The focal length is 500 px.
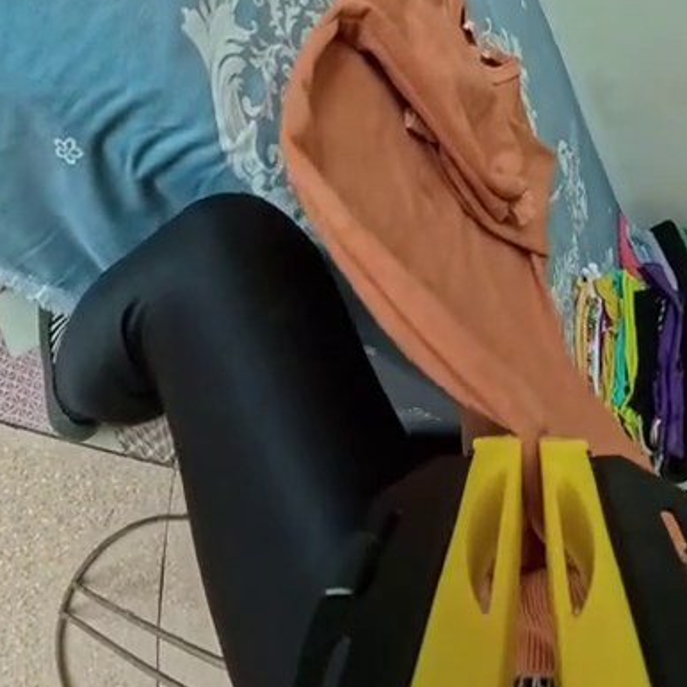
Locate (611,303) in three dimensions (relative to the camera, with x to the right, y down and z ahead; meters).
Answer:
(0.635, -0.119, 1.104)

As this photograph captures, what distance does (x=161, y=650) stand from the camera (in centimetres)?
85.3

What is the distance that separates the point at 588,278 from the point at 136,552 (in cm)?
118.4

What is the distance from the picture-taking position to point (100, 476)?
865mm

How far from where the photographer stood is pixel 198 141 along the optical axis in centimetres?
38.0

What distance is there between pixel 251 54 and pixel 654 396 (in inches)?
39.32

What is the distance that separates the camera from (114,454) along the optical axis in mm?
890

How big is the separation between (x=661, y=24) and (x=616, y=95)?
294mm

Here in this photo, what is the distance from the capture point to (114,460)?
0.89 metres

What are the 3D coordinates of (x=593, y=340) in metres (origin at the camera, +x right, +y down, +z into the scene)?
(0.587, -0.023, 1.099)

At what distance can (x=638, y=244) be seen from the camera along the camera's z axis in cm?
164.1

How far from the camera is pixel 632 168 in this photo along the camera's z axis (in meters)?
1.58

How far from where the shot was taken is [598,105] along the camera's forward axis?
1.40 metres

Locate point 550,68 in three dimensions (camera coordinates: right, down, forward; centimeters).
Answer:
(47.2, -74.9, 116.6)

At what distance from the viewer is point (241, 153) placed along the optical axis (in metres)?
0.40

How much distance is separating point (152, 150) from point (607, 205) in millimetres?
1635
